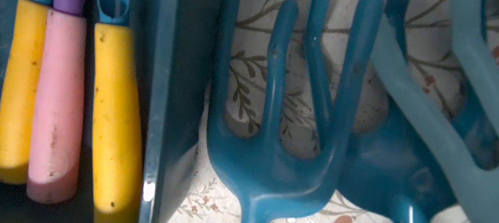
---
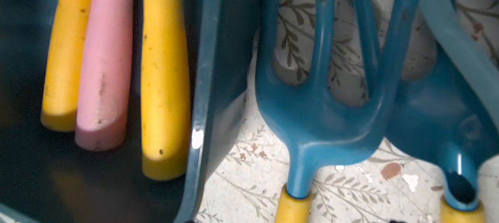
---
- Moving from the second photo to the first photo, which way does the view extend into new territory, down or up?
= up
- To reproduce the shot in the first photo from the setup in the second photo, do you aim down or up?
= up
